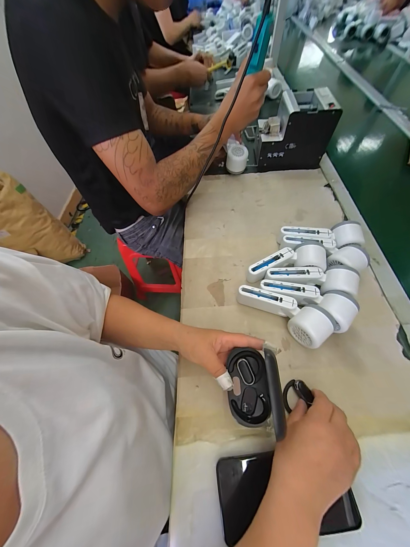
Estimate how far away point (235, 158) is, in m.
0.541
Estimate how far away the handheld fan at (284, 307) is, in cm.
35.3
